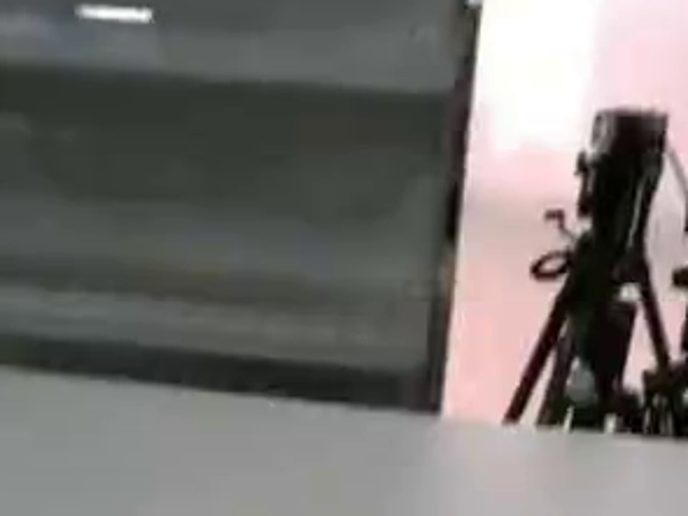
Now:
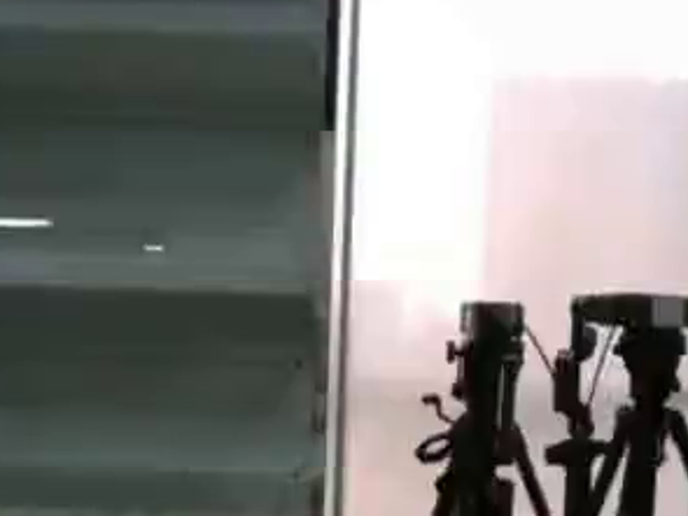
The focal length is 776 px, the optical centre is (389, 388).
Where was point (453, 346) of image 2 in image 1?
[584, 159]
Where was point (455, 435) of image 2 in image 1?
[574, 254]
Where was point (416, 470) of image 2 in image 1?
[533, 285]
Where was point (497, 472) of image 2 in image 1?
[620, 292]
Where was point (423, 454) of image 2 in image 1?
[539, 271]
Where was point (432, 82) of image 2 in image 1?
out of view
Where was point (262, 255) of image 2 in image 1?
[384, 51]
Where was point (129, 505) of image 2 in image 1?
[249, 303]
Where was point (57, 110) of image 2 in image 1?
out of view
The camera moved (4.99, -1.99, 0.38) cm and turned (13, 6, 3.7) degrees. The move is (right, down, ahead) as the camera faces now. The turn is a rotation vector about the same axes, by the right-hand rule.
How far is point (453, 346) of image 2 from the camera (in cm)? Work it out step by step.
Match in image 1: (584, 159)
Lens distortion: small
Without the rotation = (584, 159) rotated by (-13, -6, -3.7) degrees = (485, 335)
Parallax in x = 485 − 453 = 32 px
Pixels from centre = 485 − 389 = 96 px
Depth = (focal length × move right − pixels from centre × move ahead) ÷ parallax = (776 × 4.99 − 96 × 0.38) ÷ 32 = (3872.24 − 36.48) ÷ 32 = 3835.76 ÷ 32 = 119.9 cm
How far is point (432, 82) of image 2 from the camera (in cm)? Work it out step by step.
Match in image 1: out of view, so can't triangulate
Depth by eye ≈ 153.9 cm
